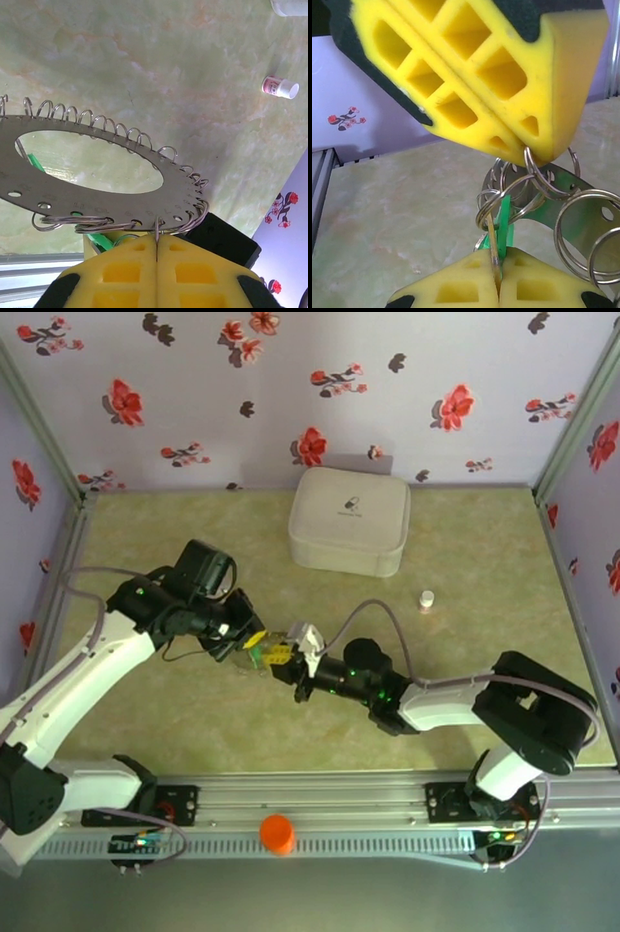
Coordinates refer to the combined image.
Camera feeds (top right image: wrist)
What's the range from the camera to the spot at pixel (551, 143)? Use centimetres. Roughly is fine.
about 7 centimetres

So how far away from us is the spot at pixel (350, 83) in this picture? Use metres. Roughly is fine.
about 0.56 metres

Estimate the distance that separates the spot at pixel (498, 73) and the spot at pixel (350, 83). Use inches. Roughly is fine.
about 22 inches

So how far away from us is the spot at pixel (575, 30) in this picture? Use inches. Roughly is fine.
about 2 inches

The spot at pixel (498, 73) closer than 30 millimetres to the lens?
no

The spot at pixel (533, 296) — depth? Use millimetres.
about 70 millimetres

